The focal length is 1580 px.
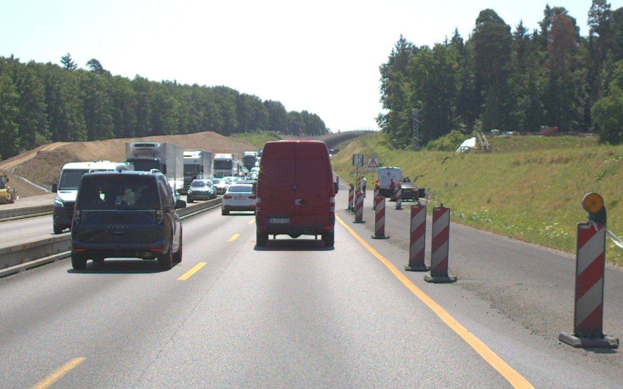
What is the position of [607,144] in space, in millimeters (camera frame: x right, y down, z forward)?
(14405, -2438, 77028)

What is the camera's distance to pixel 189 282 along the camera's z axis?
2512 centimetres

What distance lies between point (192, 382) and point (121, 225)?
596 inches

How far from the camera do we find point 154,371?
13251mm

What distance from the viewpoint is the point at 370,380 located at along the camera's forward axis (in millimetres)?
12623

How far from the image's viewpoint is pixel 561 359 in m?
14.3

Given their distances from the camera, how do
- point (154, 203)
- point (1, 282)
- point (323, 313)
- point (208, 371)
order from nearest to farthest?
point (208, 371) < point (323, 313) < point (1, 282) < point (154, 203)

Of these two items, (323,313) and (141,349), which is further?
(323,313)

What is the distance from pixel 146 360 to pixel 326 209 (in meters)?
23.9

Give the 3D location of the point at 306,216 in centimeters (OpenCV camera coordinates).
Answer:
(-11, 52, 3771)

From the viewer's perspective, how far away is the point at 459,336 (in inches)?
644

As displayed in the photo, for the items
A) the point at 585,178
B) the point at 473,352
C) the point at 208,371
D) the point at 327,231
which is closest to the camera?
the point at 208,371

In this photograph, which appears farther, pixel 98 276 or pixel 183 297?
pixel 98 276

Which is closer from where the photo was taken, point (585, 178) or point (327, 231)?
point (327, 231)

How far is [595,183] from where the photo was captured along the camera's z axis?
6442 centimetres

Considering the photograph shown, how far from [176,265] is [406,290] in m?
5.85

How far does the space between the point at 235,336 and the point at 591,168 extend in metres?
55.0

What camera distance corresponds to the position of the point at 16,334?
16.3 m

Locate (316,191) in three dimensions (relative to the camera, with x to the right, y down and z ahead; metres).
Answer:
(0.12, -0.09, 37.80)

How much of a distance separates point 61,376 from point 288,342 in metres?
3.40

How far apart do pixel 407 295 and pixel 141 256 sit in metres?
6.88

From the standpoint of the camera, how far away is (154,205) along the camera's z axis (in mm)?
27663

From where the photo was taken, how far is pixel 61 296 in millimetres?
21585
